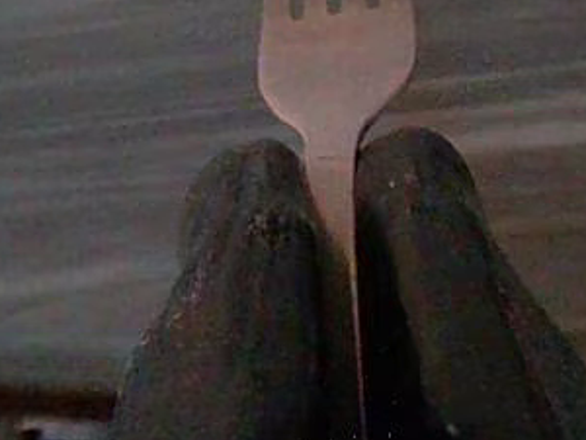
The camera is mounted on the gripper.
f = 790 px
The vector from point 239,339 to the fork @ 336,63 has a length of 56 millimeters.
As far as I can tell, the fork @ 336,63 is 109 millimeters from the camera.
In this image, the depth of point 483,65 is roughly 215 millimeters.
The distance between the lens and point 239,339 is 63 millimeters.
